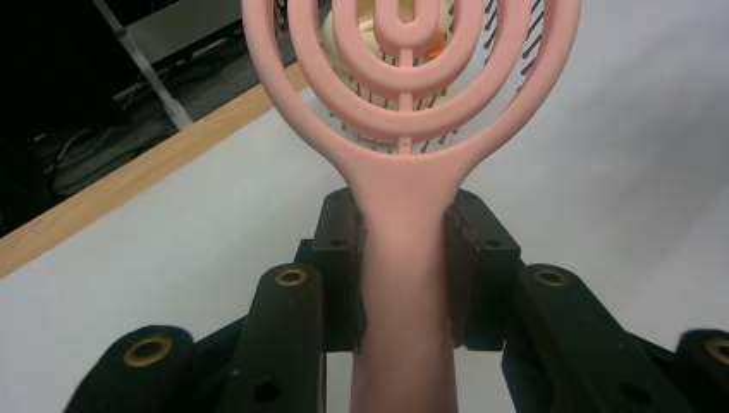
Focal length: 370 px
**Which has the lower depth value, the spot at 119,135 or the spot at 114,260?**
spot at 114,260

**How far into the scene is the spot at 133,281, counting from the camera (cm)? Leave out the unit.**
28.6

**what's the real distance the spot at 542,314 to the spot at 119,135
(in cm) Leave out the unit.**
195.5

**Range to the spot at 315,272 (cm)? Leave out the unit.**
7.3

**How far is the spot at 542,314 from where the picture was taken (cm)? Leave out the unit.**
6.1

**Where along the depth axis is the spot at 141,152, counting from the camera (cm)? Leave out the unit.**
152.6

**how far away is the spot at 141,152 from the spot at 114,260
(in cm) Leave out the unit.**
144.0

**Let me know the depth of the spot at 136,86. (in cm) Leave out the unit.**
171.2

